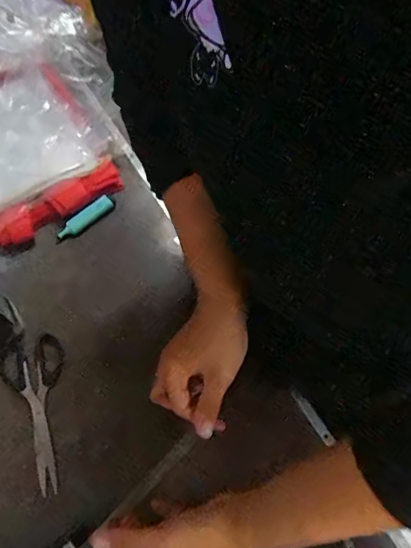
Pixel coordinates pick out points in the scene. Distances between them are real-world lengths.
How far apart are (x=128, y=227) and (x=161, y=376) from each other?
0.999 ft

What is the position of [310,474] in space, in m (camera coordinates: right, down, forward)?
(0.091, 0.177, 0.421)

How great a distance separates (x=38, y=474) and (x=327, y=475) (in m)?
0.35

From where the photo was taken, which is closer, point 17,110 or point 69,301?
point 69,301

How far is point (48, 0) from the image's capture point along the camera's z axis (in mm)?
867

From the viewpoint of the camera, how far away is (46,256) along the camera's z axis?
0.68m

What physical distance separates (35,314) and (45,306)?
1.8cm

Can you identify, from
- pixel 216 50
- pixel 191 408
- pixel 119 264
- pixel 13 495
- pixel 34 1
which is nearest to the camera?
pixel 216 50

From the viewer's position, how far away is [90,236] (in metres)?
0.70

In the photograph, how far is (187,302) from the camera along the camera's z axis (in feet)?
2.22

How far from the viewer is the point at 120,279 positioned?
2.258 ft

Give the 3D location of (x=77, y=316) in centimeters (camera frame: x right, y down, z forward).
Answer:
(-18.6, 6.1, 65.5)

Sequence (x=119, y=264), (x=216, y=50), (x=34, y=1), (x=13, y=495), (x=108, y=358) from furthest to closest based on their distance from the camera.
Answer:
(x=34, y=1) > (x=119, y=264) > (x=108, y=358) > (x=13, y=495) > (x=216, y=50)

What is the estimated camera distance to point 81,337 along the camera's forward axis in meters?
0.64

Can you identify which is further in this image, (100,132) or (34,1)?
(34,1)

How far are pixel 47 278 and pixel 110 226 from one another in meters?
0.13

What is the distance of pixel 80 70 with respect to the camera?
29.82 inches

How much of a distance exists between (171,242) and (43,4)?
0.54m

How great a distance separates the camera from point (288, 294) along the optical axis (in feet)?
1.76

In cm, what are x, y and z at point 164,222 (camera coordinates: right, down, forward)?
(-6.6, -7.8, 72.0)

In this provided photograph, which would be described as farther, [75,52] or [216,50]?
[75,52]

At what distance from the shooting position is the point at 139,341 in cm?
64.7

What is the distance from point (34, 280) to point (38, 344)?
0.10 metres
